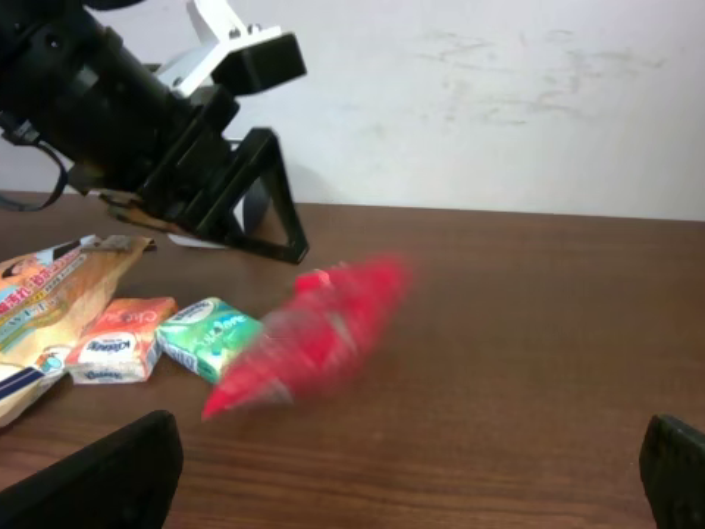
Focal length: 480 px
Question: Right or left: which way to slide the gripper toward the packet at (113, 357)? Format: JSON
Answer: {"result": "left"}

Question: How far is it, along the gripper's heading, from the fingertips to the packet at (113, 357) in centimetres? No need to be exact. Format: JSON
Answer: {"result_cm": 20}

